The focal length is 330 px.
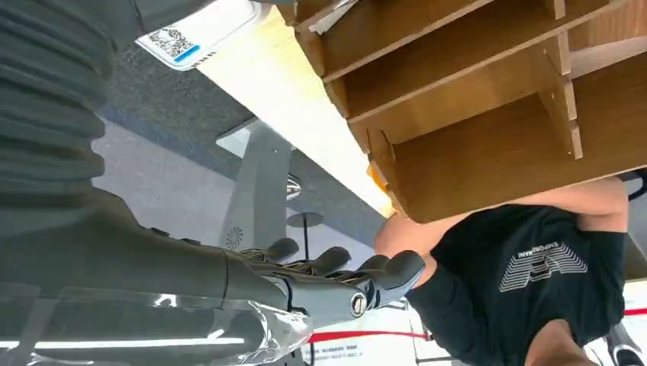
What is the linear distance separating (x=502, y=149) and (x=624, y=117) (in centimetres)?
5.9

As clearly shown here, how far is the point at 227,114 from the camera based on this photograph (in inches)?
55.21

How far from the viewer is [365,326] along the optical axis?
15.619 feet

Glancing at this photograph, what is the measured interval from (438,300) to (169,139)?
1341 millimetres

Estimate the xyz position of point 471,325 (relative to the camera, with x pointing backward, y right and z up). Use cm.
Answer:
(-67.2, 30.1, -28.9)

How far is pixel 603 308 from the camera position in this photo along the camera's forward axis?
714mm

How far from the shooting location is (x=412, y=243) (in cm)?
53.5

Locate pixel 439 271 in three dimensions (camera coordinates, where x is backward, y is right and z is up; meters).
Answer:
(-0.654, 0.226, -0.171)

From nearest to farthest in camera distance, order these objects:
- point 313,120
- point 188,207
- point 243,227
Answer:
point 313,120, point 243,227, point 188,207

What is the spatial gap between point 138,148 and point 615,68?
171.5 cm

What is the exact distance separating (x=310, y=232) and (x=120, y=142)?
5.267ft

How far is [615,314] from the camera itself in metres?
0.724

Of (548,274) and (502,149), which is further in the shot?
(548,274)

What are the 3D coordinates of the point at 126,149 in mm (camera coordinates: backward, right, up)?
(-1542, -935, 167)

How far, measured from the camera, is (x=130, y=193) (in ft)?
6.206

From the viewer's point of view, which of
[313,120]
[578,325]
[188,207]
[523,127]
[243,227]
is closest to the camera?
[523,127]

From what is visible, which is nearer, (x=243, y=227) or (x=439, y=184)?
(x=439, y=184)

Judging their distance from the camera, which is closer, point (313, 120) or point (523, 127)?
point (523, 127)

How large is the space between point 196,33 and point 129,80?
120.9 centimetres

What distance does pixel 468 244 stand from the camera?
28.93 inches

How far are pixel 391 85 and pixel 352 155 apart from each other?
8.78 inches

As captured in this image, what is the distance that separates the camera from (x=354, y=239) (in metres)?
3.026

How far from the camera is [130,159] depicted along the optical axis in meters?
1.609
